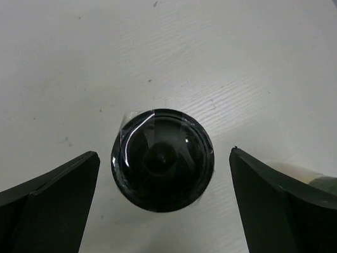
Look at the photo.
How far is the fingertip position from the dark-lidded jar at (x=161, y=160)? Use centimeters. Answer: 3.8 cm
